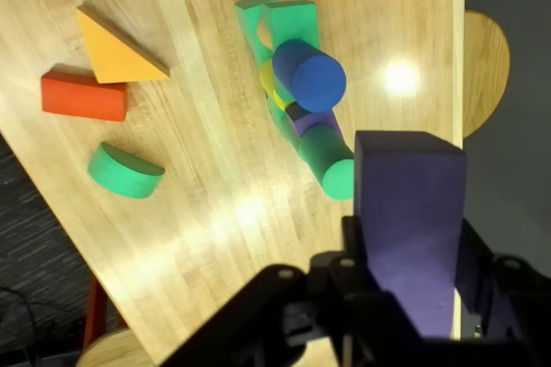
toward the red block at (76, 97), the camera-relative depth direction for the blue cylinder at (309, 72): farther
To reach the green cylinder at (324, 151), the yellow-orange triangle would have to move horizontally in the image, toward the right.
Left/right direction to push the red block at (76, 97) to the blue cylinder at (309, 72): right.
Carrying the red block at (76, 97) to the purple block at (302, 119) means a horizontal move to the right in the frame.
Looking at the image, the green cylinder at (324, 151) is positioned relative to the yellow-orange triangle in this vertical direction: down.
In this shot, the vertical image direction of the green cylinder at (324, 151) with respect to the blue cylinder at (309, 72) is down.
